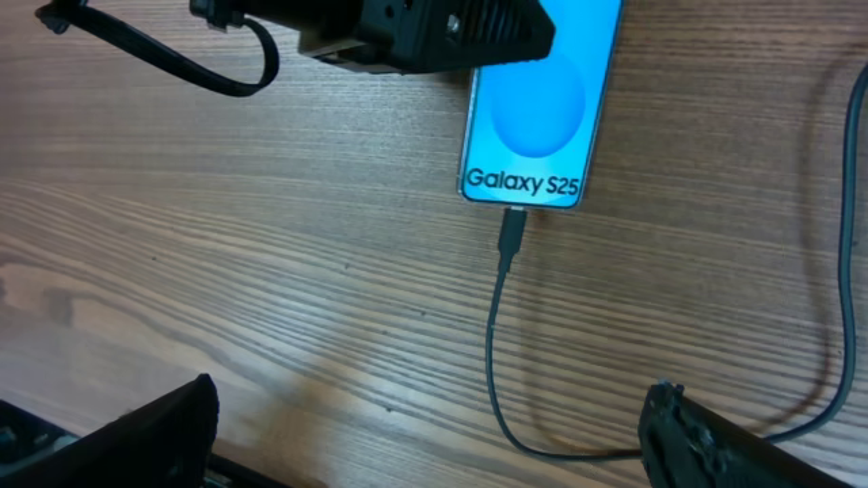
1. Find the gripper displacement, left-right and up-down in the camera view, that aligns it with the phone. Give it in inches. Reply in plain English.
Aiming the tool tip at the phone without moving forward requires 2.1 inches to the right and 1.8 inches up.
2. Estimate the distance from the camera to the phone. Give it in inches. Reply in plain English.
By my estimate, the phone is 8.6 inches from the camera.
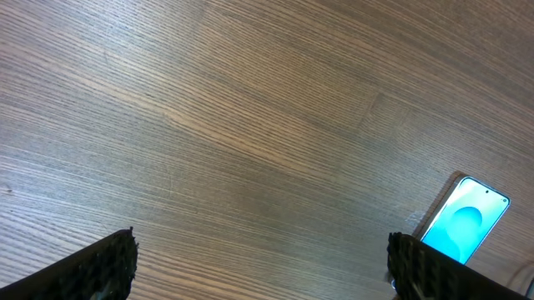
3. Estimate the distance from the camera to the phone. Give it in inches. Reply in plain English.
By my estimate, the phone is 11.3 inches from the camera.
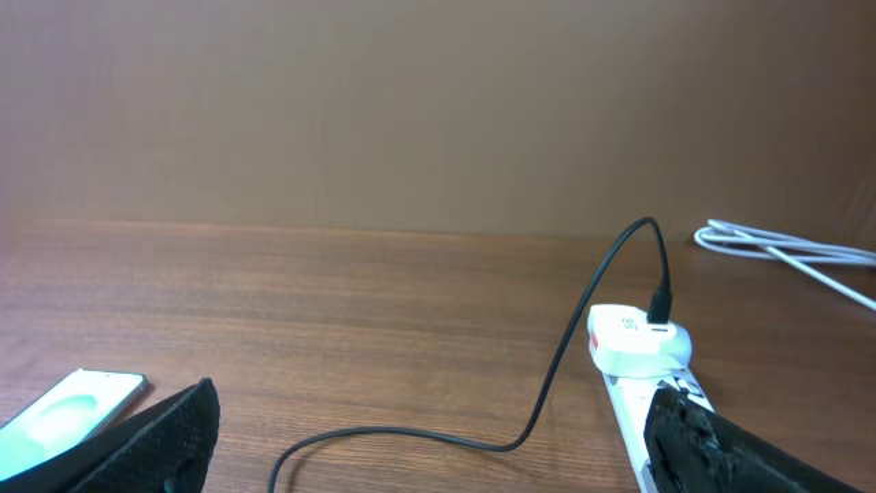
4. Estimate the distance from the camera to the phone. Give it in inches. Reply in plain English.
By my estimate, the phone is 13.3 inches from the camera.
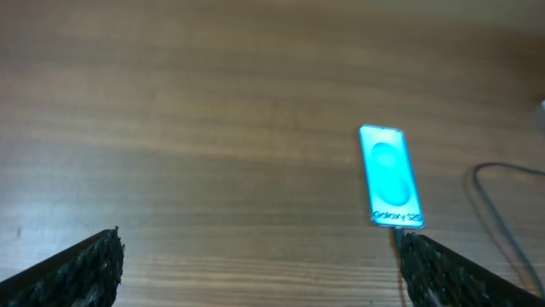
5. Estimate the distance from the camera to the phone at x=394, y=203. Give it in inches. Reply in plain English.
By my estimate, the phone is 15.1 inches from the camera.
